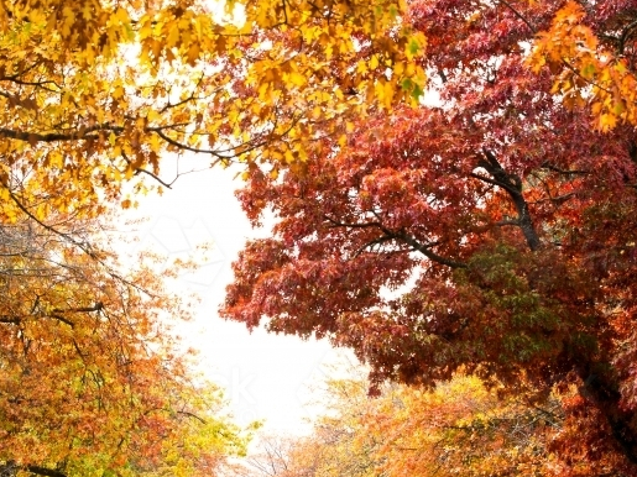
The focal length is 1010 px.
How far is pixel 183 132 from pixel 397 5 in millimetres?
2043

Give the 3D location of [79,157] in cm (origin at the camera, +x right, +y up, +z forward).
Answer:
(-155, 53, 650)

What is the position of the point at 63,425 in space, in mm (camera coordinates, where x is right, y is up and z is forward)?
(-3773, -2769, 14998)

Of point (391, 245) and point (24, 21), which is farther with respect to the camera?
point (391, 245)

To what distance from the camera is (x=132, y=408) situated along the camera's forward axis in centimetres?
1478

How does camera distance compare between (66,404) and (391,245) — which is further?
(66,404)

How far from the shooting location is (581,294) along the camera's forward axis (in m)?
12.4

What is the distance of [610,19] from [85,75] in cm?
663

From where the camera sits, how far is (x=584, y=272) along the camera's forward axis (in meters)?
12.2

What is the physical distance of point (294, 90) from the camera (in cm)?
689

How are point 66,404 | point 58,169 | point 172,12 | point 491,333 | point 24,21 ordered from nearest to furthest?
point 172,12 → point 24,21 → point 58,169 → point 491,333 → point 66,404

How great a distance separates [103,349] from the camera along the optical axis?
13331 millimetres

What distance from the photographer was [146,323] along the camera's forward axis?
1248 cm

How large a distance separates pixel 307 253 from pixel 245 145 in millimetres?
5819

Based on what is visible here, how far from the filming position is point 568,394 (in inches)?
640

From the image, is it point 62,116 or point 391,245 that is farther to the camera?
point 391,245

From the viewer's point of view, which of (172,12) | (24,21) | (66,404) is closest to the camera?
(172,12)

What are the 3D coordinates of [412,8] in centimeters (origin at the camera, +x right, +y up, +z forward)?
(108, 265, 1161)

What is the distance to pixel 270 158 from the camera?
671cm

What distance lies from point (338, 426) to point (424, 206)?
2394 cm

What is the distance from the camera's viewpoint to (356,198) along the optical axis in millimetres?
12230

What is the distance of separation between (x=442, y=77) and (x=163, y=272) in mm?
7663

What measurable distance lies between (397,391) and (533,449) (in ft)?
46.1
